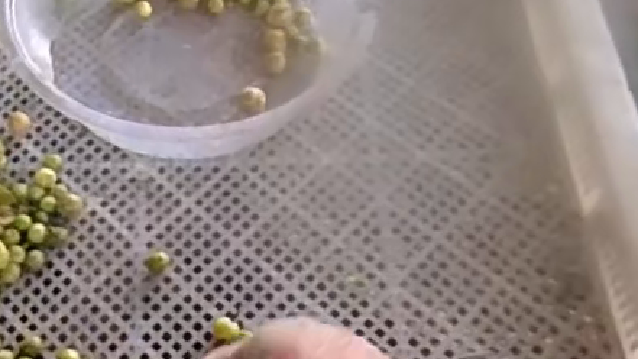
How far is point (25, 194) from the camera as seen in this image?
1.648ft

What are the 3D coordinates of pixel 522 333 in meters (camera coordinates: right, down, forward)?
(0.113, 0.087, 0.488)

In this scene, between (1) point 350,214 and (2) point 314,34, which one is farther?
(2) point 314,34

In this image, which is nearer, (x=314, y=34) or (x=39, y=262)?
(x=39, y=262)

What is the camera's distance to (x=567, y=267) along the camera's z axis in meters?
0.511

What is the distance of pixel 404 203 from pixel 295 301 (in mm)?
98

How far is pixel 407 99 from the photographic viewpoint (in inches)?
22.71

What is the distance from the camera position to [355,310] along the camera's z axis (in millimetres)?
487

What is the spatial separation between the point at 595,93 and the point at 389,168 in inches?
5.06

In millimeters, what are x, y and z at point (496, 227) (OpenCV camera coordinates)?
(106, 30, 526)

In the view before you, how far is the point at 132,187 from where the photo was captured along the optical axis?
1.710ft

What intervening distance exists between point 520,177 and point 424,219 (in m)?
0.067

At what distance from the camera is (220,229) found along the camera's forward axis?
1.671 ft

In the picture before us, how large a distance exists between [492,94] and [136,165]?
0.244m

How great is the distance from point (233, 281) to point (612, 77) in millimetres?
261

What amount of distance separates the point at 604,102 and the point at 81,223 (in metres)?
0.326

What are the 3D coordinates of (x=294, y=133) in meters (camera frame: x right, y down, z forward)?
(-0.017, -0.030, 0.554)

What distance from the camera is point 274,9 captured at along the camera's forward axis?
587 mm

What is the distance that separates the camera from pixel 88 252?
1.618ft

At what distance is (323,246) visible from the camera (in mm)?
512
